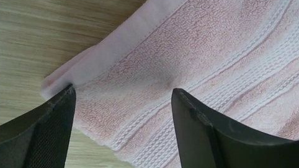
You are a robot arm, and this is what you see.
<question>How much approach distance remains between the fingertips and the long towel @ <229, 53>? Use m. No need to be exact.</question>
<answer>approximately 0.03 metres</answer>
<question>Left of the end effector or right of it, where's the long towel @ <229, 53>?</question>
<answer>right</answer>
